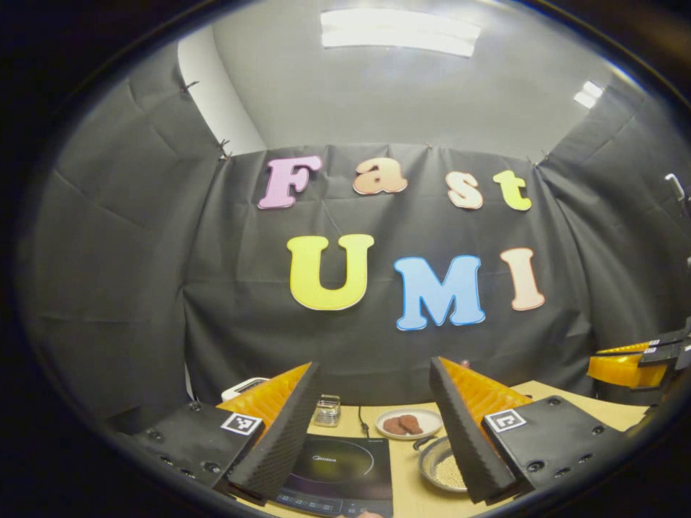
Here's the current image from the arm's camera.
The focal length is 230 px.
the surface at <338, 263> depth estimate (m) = 0.900
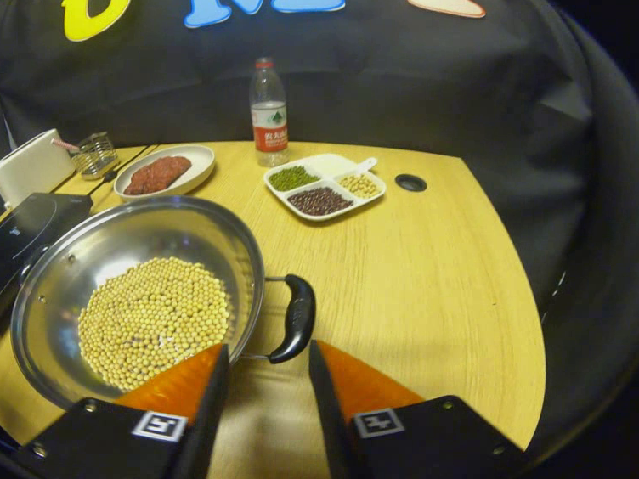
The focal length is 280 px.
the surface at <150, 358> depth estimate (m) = 0.184
